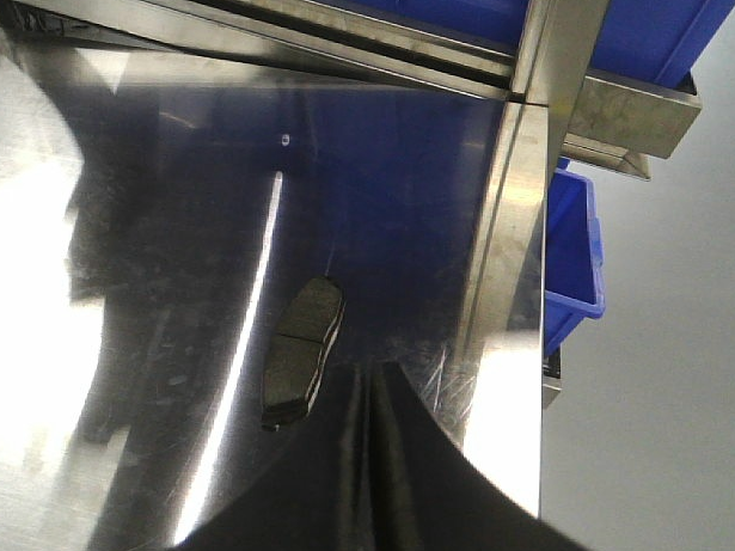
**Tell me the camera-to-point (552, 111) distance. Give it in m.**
approximately 0.580 metres

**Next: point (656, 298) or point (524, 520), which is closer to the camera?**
point (524, 520)

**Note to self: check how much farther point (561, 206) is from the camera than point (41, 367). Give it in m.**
approximately 0.858 metres

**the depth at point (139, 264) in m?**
approximately 0.416 metres

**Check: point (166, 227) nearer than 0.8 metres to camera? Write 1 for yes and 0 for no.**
1

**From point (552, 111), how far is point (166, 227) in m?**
approximately 0.381 metres

